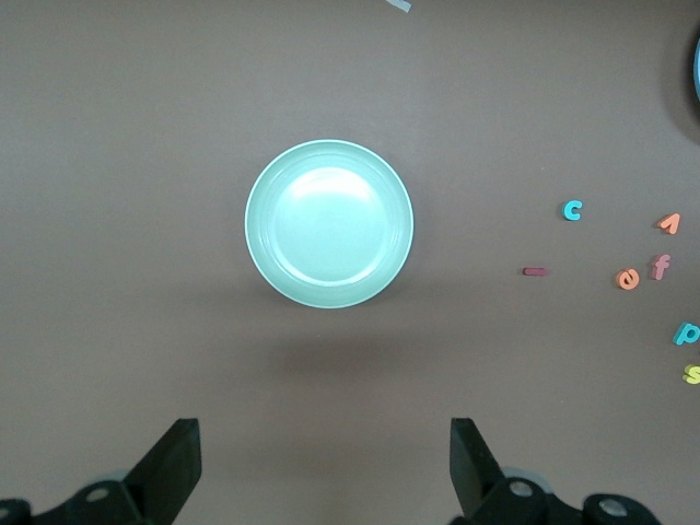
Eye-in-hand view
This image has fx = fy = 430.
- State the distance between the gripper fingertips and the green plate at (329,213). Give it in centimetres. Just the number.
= 37.4
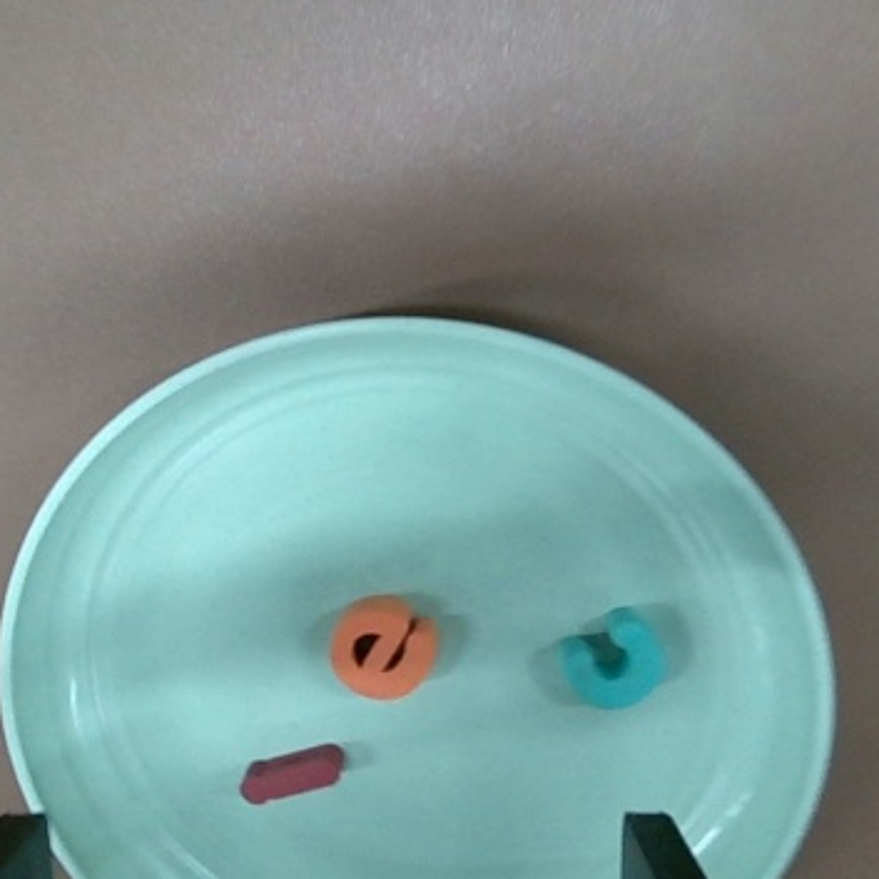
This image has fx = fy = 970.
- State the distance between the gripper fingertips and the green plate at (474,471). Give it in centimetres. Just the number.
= 9.2
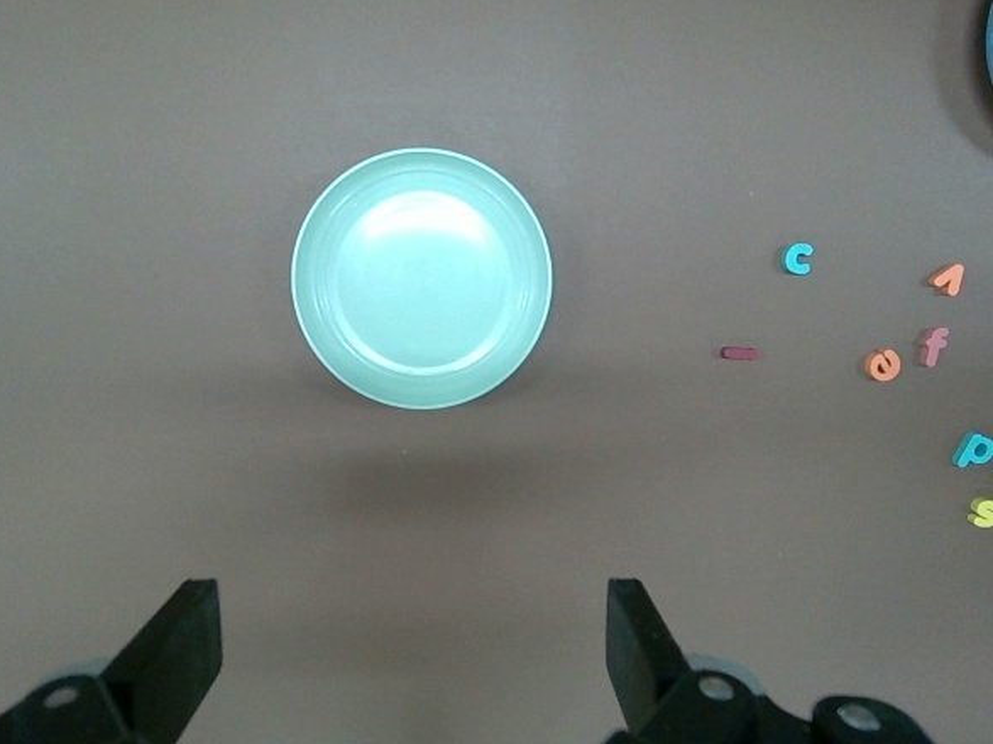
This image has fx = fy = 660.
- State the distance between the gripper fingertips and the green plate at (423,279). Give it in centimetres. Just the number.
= 37.1
